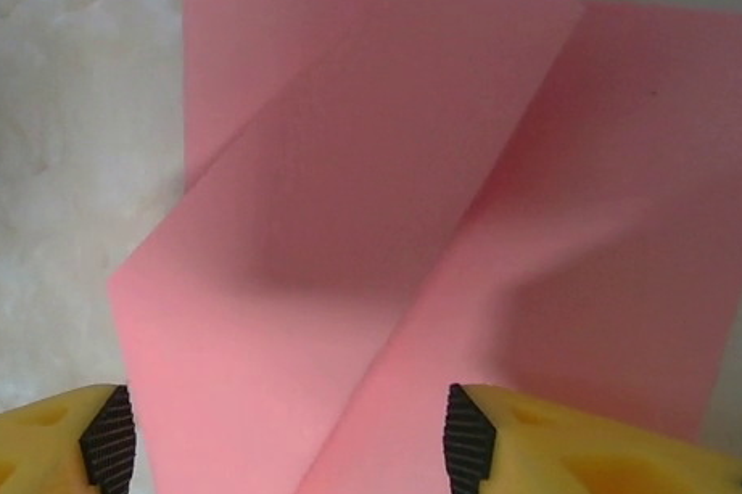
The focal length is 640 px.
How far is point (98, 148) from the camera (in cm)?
16.2
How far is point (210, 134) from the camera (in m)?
0.13
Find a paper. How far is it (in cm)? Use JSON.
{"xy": [303, 312], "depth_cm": 11.8}
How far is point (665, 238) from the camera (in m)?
0.08
